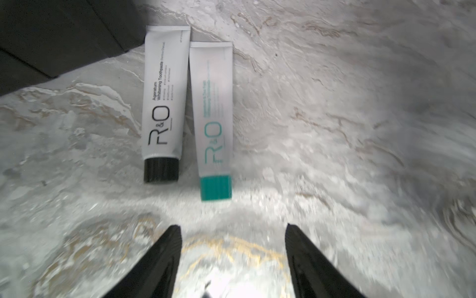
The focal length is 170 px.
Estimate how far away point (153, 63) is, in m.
0.166
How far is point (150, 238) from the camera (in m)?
0.151
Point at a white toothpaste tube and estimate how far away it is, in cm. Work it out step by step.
Pixel: (210, 55)
Edge pixels: (211, 42), (211, 199)
Size in pixels = 199 − 42 = 157 px
True size ≈ 16.2 cm
Depth = focal length × true size ÷ size in pixels = 170 × 16.2 ÷ 157 = 17.5 cm
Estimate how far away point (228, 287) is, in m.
0.150
